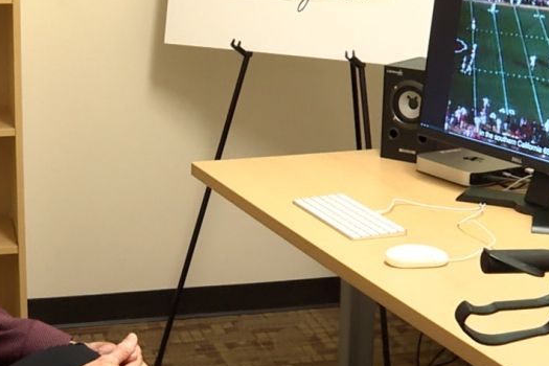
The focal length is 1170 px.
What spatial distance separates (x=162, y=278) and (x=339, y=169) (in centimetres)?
118

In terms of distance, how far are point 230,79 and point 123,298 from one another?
795mm

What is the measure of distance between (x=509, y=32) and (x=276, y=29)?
98 centimetres

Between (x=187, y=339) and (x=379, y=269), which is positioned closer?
(x=379, y=269)

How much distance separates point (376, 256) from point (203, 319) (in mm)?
1766

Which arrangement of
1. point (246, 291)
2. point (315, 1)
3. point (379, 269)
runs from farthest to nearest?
1. point (246, 291)
2. point (315, 1)
3. point (379, 269)

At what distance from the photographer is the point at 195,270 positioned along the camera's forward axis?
3.86m

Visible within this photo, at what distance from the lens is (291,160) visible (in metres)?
2.92

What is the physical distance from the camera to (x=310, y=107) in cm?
386

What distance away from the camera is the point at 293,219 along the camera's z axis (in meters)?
2.42

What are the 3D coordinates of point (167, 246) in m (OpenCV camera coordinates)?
(-0.35, 0.21, 3.83)

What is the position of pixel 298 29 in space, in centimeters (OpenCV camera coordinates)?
(7, -44, 333)

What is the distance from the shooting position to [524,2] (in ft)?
8.09

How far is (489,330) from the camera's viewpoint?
1875 mm

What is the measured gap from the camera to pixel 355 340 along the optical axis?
2.92 metres

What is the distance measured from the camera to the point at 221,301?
154 inches

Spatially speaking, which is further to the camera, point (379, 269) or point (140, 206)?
point (140, 206)

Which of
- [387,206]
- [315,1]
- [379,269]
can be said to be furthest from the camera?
[315,1]

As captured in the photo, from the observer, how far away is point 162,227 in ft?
12.5

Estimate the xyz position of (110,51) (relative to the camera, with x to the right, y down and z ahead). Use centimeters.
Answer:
(-51, -41, 361)

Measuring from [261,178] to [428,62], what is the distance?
1.53 feet

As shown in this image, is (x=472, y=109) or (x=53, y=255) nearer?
(x=472, y=109)

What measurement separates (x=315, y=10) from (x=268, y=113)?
23.3 inches
